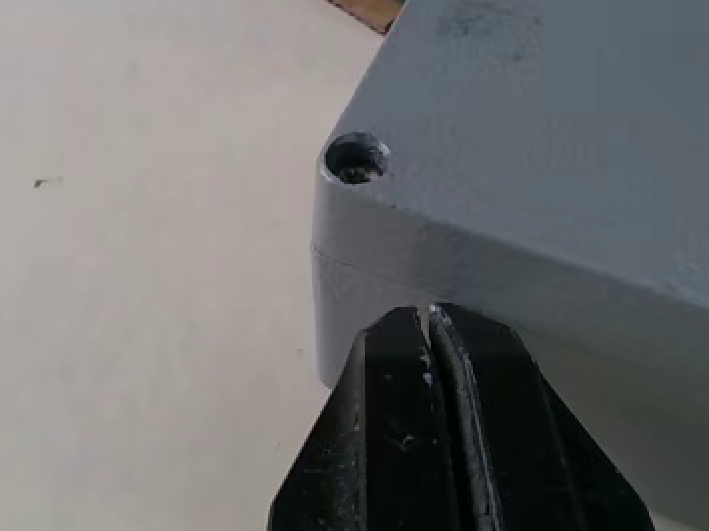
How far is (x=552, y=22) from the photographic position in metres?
0.109

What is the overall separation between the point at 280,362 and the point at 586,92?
7.1 cm

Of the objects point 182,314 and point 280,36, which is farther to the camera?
point 280,36

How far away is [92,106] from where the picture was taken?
0.175 metres

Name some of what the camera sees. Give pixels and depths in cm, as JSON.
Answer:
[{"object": "lid", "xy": [654, 120], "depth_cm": 10.0}]

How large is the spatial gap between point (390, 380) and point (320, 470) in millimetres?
15

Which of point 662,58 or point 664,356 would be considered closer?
point 664,356

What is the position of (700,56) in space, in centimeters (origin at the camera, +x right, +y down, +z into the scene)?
(4.9, -2.9, 11.0)

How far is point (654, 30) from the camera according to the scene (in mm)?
113

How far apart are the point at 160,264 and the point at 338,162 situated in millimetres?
70

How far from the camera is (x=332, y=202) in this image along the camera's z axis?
92mm

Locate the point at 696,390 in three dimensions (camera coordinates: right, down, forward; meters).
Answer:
(0.040, 0.014, 0.091)

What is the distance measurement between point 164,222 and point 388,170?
7.9 cm

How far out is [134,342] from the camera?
5.64 inches

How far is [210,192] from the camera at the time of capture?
163 millimetres

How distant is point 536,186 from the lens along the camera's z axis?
90 mm

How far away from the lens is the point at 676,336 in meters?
0.089

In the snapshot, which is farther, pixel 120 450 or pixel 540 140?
pixel 120 450
